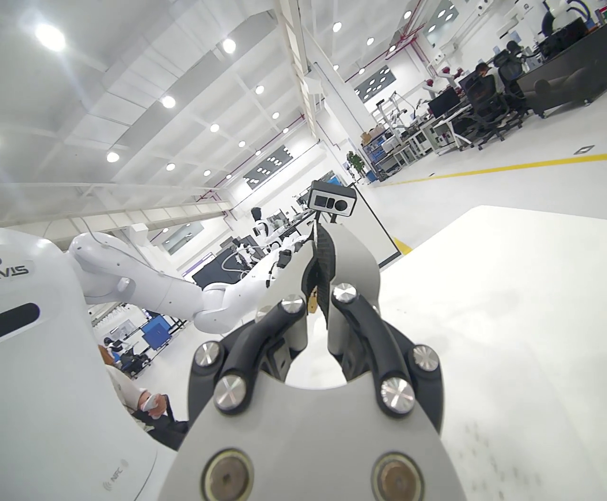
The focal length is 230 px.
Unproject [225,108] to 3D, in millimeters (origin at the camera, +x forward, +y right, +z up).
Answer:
(4929, -1833, 2902)

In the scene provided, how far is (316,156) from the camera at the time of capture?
263.21 inches

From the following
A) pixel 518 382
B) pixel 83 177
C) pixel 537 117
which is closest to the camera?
pixel 518 382

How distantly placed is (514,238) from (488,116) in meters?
4.562

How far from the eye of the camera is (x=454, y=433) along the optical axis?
0.237 meters

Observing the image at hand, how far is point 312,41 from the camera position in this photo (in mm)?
4677

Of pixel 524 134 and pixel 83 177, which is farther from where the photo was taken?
pixel 83 177

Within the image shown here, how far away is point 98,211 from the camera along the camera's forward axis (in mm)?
4827

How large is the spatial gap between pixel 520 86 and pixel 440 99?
55.57 inches

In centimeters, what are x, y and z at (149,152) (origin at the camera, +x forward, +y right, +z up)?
(456.4, -333.3, 182.1)

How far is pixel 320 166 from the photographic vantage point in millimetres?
6689

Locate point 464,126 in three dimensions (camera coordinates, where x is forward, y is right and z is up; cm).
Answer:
(418.4, 292.6, 211.2)

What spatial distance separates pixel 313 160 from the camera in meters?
6.685

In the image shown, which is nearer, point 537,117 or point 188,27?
point 188,27

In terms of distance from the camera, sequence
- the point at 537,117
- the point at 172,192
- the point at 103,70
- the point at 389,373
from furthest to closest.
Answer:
the point at 172,192
the point at 537,117
the point at 103,70
the point at 389,373

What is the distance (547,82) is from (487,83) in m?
0.991

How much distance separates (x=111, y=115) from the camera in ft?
10.733

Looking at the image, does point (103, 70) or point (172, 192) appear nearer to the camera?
point (103, 70)

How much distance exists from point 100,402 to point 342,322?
0.407 meters

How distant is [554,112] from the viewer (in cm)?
300.6

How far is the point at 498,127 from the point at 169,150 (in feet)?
21.350

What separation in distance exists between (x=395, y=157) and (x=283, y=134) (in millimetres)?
3355

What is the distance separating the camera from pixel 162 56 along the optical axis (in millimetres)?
2977
